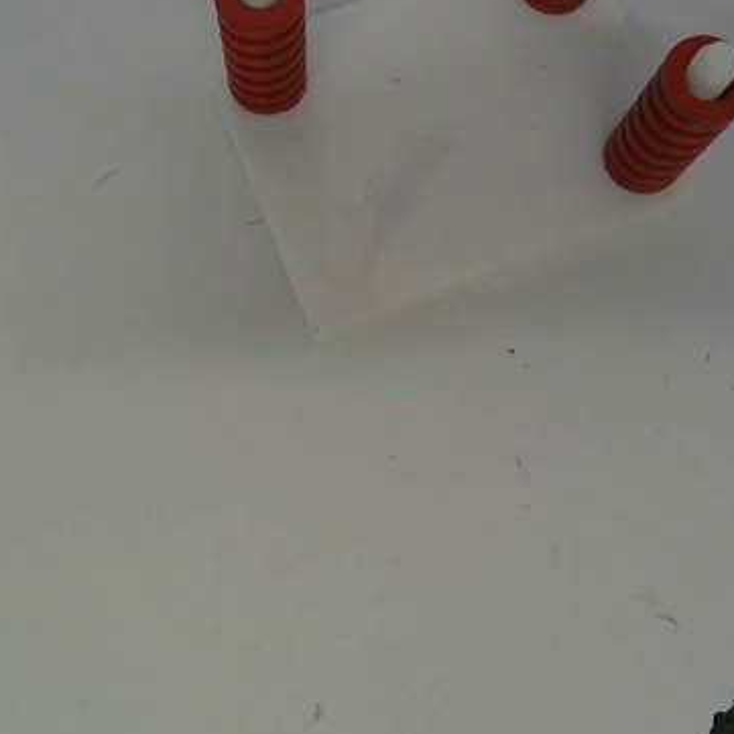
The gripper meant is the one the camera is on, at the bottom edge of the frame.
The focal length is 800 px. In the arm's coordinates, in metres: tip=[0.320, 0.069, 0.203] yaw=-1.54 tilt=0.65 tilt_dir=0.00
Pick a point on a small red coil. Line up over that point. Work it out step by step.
Small red coil: at (669, 125)
Spot straight below the gripper: (316, 651)
Error right in the picture: about 0.116 m
Error up in the picture: about 0.169 m
Picture right, in the arm's axes = (cos(yaw), sin(yaw)) = (cos(-1.54), sin(-1.54)) = (0.031, -1.000)
Picture up, in the arm's axes = (-sin(yaw), cos(yaw)) = (1.000, 0.031)
Move = error right * picture right + error up * picture up = 0.116 * (0.031, -1.000) + 0.169 * (1.000, 0.031) = (0.173, -0.111) m
Goal = tip + move = (0.320, 0.069) + (0.173, -0.111) = (0.493, -0.042) m
Distance to move = sqrt(0.173^2 + (-0.111)^2) = 0.206 m
Already lined up (within 0.02 m)? 0.206 >= 0.02, so no
